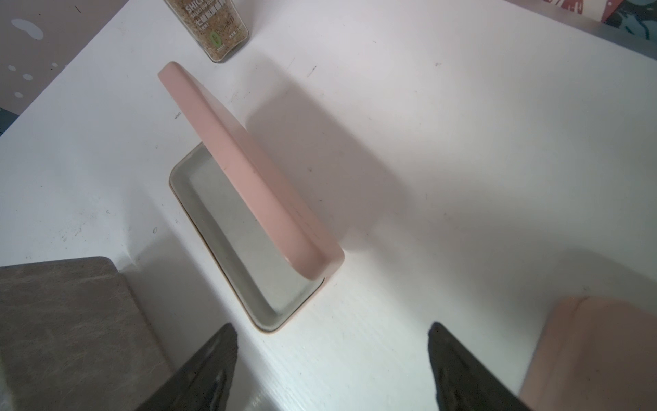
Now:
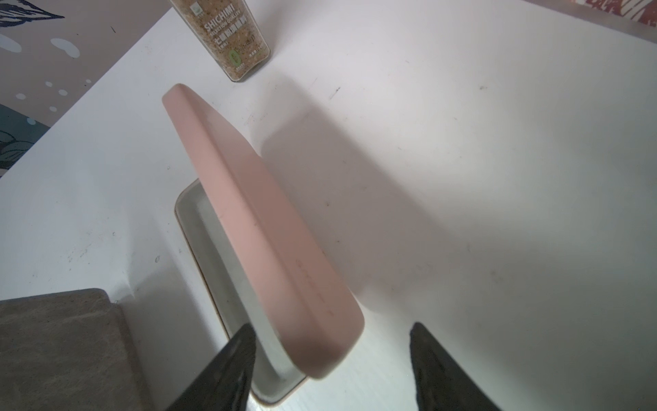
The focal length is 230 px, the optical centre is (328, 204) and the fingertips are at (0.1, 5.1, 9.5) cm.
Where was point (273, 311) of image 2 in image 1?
[281, 240]
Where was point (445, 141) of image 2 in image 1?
[408, 111]
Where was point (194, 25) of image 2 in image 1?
[175, 6]
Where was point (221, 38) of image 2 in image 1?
[202, 19]
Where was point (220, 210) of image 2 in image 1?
[224, 163]
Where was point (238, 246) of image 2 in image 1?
[243, 188]
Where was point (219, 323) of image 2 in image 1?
[222, 277]
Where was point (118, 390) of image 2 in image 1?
[136, 335]
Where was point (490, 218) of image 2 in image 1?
[443, 172]
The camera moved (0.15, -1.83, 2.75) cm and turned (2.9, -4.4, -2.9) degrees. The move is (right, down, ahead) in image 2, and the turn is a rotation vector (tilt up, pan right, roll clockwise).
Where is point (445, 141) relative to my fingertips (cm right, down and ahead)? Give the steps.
In image 1: (408, 111)
Lens distortion: small, but non-square pixels can throw off triangulation
Depth by eye ≈ 16.7 cm
Right of the camera ≈ 8.5 cm
Down from the camera ≈ -4.2 cm
From the fingertips = (right, down, depth) − fingertips = (8.5, -4.2, 16.7) − (0.1, 5.1, 9.5) = (8.4, -9.3, 7.2) cm
If I closed now, would that point be between the fingertips? no
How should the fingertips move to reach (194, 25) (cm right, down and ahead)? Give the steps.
In image 1: (175, 6)
Lens distortion: small
Corrected for the turn = (175, 6) rotated by (-2.9, 4.4, 2.9) degrees = (214, 27)
Shift in x = 214 − 194 = 20 px
Pixels from centre = 214 − 328 = -114 px
Depth = (focal length × move right − pixels from centre × move ahead) ÷ shift = (230 × 0.15 − (-114) × 2.75) ÷ 20 = (34.5 − (-313.5)) ÷ 20 = 348 ÷ 20 = 17.4 cm
Right of the camera ≈ -10.2 cm
Down from the camera ≈ -12.6 cm
From the fingertips = (right, down, depth) − fingertips = (-10.2, -12.6, 17.4) − (0.1, 5.1, 9.5) = (-10.3, -17.7, 7.9) cm
If I closed now, would that point be between the fingertips? no
